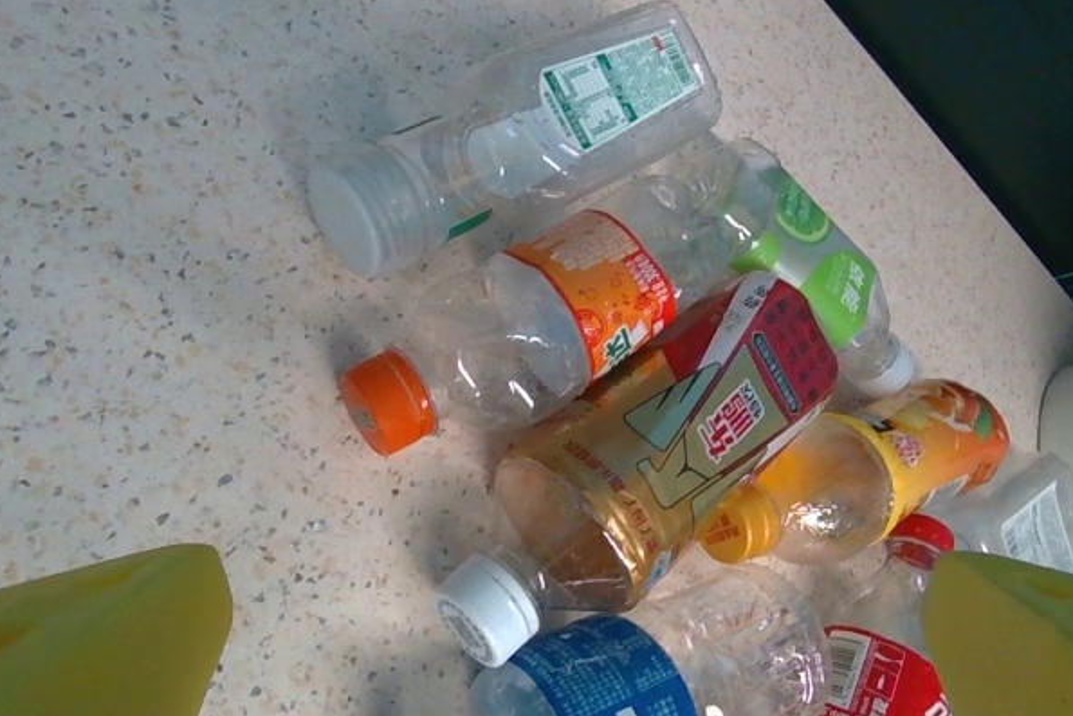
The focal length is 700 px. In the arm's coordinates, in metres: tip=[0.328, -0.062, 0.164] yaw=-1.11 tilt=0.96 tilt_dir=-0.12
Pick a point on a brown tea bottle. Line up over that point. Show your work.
Brown tea bottle: at (655, 457)
Spot straight below the gripper: (267, 552)
Offset right in the picture ≈ 0.097 m
Offset up in the picture ≈ 0.030 m
Picture right, in the arm's axes = (cos(yaw), sin(yaw)) = (cos(-1.11), sin(-1.11)) = (0.445, -0.896)
Picture up, in the arm's axes = (-sin(yaw), cos(yaw)) = (0.896, 0.445)
Move = offset right × picture right + offset up × picture up = 0.097 × (0.445, -0.896) + 0.030 × (0.896, 0.445) = (0.070, -0.074) m
Goal = tip + move = (0.328, -0.062) + (0.070, -0.074) = (0.398, -0.136) m
Distance to move = √(0.070² + (-0.074)²) = 0.102 m
Lined up before moving (within 0.02 m)? 0.102 ≥ 0.02, so no
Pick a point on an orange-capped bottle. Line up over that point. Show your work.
Orange-capped bottle: at (513, 338)
Spot straight below the gripper: (267, 552)
Offset right in the picture ≈ 0.053 m
Offset up in the picture ≈ 0.065 m
Picture right, in the arm's axes = (cos(yaw), sin(yaw)) = (cos(-1.11), sin(-1.11)) = (0.445, -0.896)
Picture up, in the arm's axes = (-sin(yaw), cos(yaw)) = (0.896, 0.445)
Move = offset right × picture right + offset up × picture up = 0.053 × (0.445, -0.896) + 0.065 × (0.896, 0.445) = (0.082, -0.019) m
Goal = tip + move = (0.328, -0.062) + (0.082, -0.019) = (0.410, -0.081) m
Distance to move = √(0.082² + (-0.019)²) = 0.084 m
Lined up before moving (within 0.02 m)? 0.084 ≥ 0.02, so no
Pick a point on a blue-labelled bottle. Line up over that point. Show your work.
Blue-labelled bottle: at (619, 689)
Spot straight below the gripper: (267, 552)
Offset right in the picture ≈ 0.088 m
Offset up in the picture ≈ -0.038 m
Picture right, in the arm's axes = (cos(yaw), sin(yaw)) = (cos(-1.11), sin(-1.11)) = (0.445, -0.896)
Picture up, in the arm's axes = (-sin(yaw), cos(yaw)) = (0.896, 0.445)
Move = offset right × picture right + offset up × picture up = 0.088 × (0.445, -0.896) + (-0.038) × (0.896, 0.445) = (0.005, -0.096) m
Goal = tip + move = (0.328, -0.062) + (0.005, -0.096) = (0.333, -0.158) m
Distance to move = √(0.005² + (-0.096)²) = 0.096 m
Lined up before moving (within 0.02 m)? 0.096 ≥ 0.02, so no
